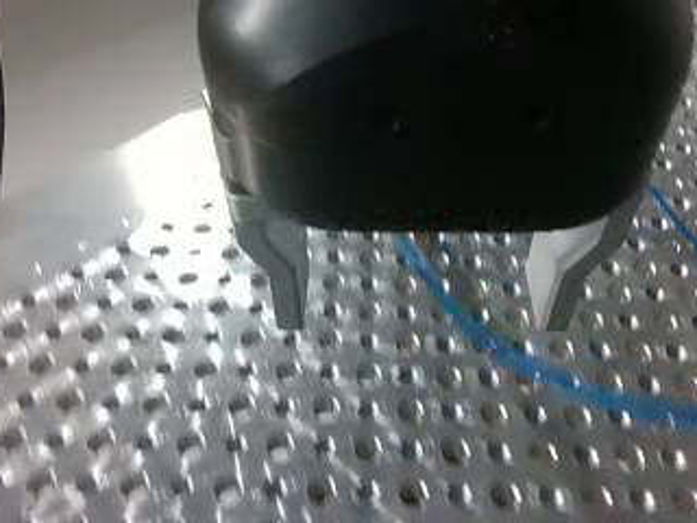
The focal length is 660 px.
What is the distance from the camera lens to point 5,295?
25.7 cm

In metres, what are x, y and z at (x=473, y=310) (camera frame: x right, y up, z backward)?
(0.049, -0.019, -0.254)

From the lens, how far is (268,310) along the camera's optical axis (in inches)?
9.97

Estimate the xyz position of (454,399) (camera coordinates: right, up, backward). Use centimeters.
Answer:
(3.7, -4.8, -22.6)

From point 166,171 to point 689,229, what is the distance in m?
0.236

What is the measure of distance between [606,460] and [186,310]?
15.8cm

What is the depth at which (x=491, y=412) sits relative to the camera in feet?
0.730

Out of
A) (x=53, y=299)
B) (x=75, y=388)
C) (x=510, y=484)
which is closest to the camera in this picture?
(x=510, y=484)

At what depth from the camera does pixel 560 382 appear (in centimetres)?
23.1

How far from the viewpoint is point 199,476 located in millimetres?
207

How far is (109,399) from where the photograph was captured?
0.225 meters

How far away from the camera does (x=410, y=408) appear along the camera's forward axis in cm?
22.4

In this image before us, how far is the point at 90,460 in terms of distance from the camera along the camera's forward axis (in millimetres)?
210

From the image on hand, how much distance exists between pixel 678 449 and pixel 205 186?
21.7 centimetres

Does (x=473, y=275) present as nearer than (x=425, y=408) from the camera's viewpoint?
No

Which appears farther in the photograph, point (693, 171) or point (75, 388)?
point (693, 171)

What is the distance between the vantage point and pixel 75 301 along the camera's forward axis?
0.837ft

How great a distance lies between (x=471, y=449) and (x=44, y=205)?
0.207 m

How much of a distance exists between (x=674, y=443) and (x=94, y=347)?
0.203 metres

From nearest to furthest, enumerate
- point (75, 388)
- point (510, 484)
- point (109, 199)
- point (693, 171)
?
point (510, 484) < point (75, 388) < point (109, 199) < point (693, 171)

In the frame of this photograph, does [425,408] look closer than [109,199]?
Yes

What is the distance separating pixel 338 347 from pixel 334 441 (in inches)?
1.49

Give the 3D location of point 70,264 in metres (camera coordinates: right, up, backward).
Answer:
(-0.110, -0.001, -0.268)
